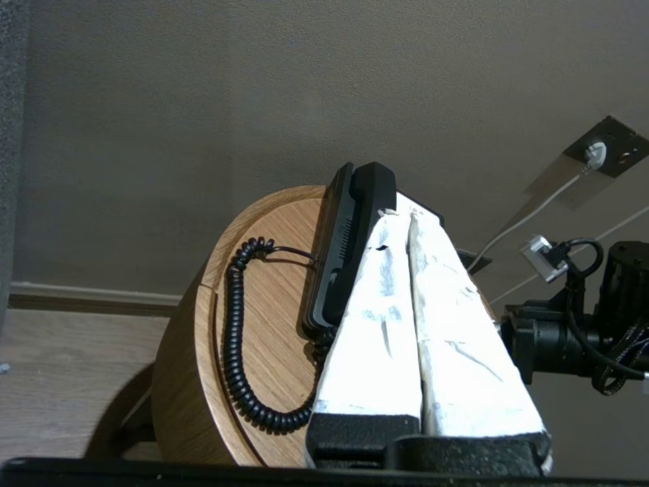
checking depth order, point (165, 138) or point (291, 306) nearer the camera?
Comparing how far point (165, 138) and point (291, 306) are from the camera, the nearer is point (291, 306).

Taking point (201, 139) as the reference, how far behind it is point (454, 151) in depth, in cm?
Point (454, 151) sits deeper in the scene than point (201, 139), by 10.4 centimetres.

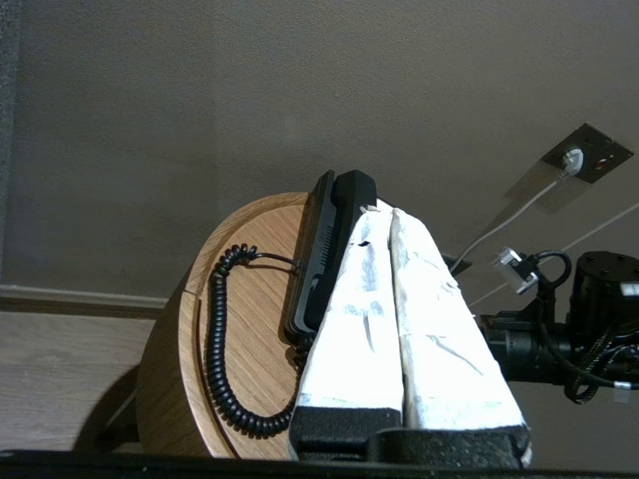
checking depth order, point (394, 197) or point (177, 133) nearer the camera?
Comparing how far point (394, 197) and point (177, 133) are from the camera, the nearer is point (177, 133).

Taking point (423, 96) as the reference, how far behind it is point (2, 380) in depth, in cm?
Point (2, 380) sits deeper in the scene than point (423, 96), by 19.7 centimetres.

